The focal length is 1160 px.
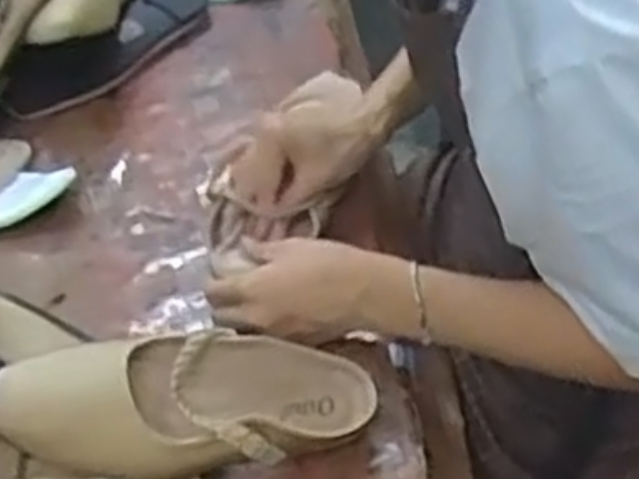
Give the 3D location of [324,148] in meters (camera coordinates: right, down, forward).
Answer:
(0.004, -0.066, 0.851)

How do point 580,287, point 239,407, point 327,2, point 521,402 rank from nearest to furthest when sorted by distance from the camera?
point 580,287
point 239,407
point 521,402
point 327,2

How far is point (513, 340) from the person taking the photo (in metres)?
0.705

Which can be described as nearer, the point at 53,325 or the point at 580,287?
the point at 580,287

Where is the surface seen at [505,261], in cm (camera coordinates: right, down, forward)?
(15.7, 1.9, 97.7)

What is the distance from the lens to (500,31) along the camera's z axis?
55.6 cm

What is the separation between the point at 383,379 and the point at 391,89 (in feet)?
0.750

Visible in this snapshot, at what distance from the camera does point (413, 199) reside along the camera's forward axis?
1.013 metres

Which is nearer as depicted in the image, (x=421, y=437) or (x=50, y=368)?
(x=50, y=368)

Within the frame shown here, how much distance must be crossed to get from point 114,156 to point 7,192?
93 mm

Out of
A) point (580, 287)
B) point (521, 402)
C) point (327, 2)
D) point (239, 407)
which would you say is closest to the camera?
point (580, 287)

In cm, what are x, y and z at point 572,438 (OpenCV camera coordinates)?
(18.0, 14.2, 81.7)

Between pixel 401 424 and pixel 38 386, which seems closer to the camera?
pixel 38 386

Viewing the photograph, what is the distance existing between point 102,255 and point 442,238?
27.9 cm

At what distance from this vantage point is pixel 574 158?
0.579m

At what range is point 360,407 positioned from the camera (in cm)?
73.6

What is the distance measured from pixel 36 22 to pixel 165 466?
41.0cm

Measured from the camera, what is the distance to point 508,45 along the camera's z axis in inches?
21.79

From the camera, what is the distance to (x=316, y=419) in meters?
0.730

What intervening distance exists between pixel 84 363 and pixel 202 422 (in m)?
0.076

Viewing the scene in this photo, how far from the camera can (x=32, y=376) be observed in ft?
2.135

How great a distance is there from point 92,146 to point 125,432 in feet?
1.225

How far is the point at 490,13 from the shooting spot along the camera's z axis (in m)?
0.565
